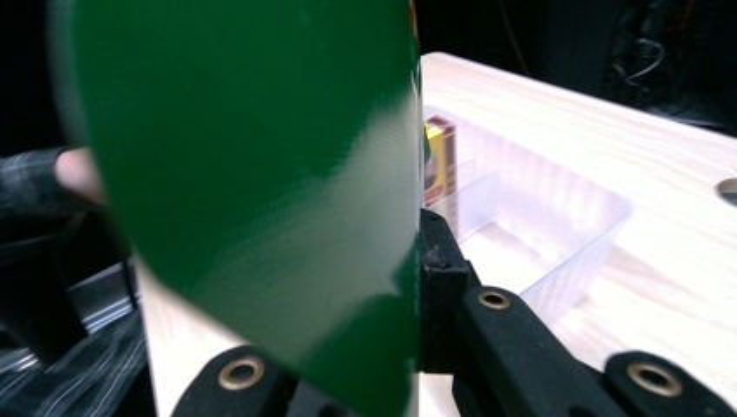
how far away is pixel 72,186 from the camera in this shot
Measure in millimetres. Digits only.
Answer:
370
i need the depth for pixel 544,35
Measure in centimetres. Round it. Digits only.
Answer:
136
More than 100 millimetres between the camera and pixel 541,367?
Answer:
no
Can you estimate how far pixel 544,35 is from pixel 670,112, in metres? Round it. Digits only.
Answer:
0.65
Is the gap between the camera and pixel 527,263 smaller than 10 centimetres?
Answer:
no
